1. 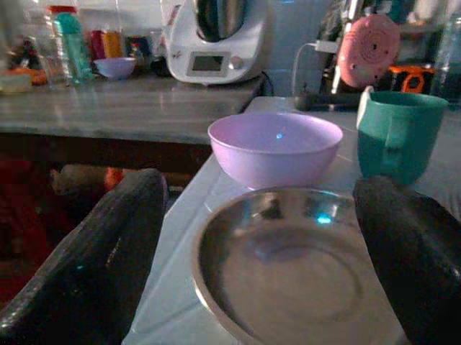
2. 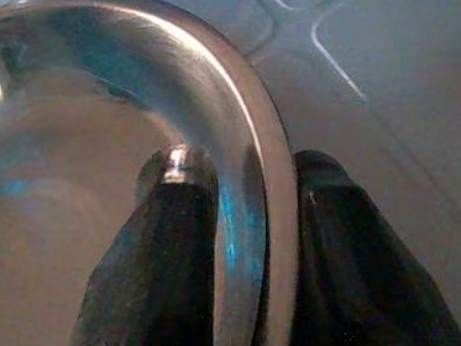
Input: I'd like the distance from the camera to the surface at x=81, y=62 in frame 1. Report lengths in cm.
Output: 95.3
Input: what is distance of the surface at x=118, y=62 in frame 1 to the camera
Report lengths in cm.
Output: 100.6
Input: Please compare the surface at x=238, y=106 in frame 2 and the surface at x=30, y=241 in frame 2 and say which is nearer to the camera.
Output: surface at x=238, y=106 in frame 2
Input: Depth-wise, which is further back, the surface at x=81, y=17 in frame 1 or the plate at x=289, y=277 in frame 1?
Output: surface at x=81, y=17 in frame 1
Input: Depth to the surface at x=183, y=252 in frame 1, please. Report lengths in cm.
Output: 23.6
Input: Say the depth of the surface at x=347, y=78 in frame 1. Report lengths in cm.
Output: 66.5
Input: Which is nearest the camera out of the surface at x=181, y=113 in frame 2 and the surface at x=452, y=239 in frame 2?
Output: surface at x=452, y=239 in frame 2
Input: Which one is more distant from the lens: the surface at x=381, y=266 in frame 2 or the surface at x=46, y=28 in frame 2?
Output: surface at x=46, y=28 in frame 2
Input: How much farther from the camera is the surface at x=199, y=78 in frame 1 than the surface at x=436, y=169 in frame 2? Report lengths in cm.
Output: 73.3
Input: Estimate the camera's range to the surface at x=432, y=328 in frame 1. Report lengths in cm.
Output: 6.4
